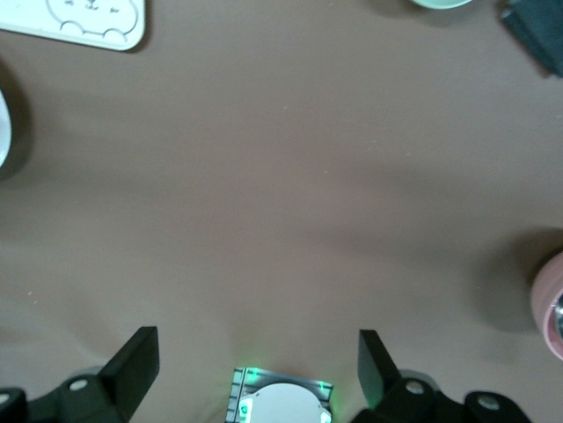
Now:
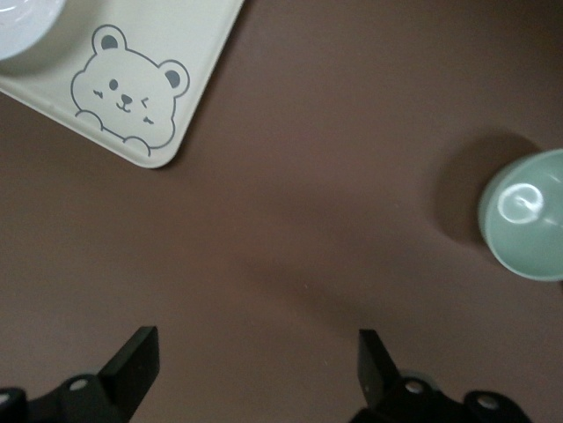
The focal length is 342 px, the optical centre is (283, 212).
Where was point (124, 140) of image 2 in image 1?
[103, 35]
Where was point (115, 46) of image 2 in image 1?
out of view
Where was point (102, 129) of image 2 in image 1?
[84, 33]
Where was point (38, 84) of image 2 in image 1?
[23, 13]
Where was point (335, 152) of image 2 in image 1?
out of view
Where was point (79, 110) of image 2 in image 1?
[61, 23]
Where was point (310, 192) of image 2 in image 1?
[258, 21]
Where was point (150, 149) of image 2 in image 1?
[124, 35]
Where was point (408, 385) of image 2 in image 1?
on the gripper
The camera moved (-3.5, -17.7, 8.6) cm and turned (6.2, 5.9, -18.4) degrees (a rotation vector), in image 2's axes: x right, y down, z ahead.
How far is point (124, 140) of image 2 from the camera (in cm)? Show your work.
Match in image 1: (103, 35)
Lens distortion: small
Corrected for the turn = (103, 35) rotated by (-6.2, -5.9, 18.4) degrees = (129, 20)
Parallax in y = 20 - 140 = -120 px
Pixels from centre = 20 - 212 = -192 px
Depth = (focal length * move down - pixels from centre * move ahead) / parallax = (342 * (-17.7) - (-192) * 8.6) / (-120) = (-6053.4 - (-1651.2)) / (-120) = -4402.2 / (-120) = 36.7 cm
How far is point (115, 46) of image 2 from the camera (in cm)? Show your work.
Match in image 1: out of view, so can't triangulate
Depth by eye: about 33.4 cm
